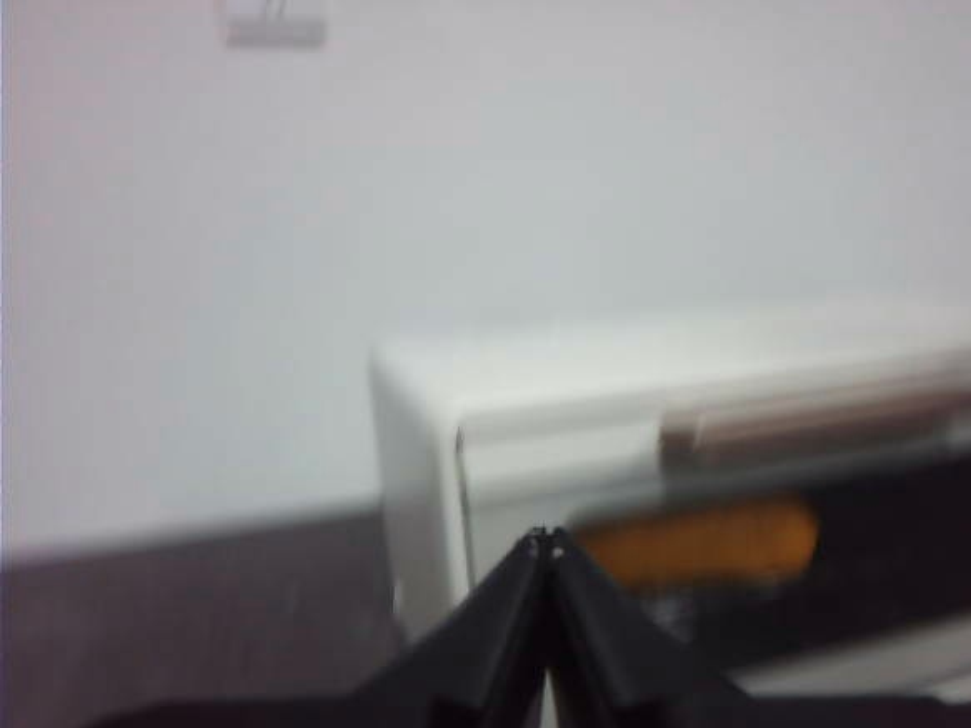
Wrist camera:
Operator: Is the gripper lined up with the corn at pixel [700, 542] to within 4.4 centimeters? Answer yes or no.
Robot: No
Operator: Tell me how much farther the gripper must advance to line up with the corn at pixel [700, 542]. Give it in cm.
Robot: 15.1 centimeters
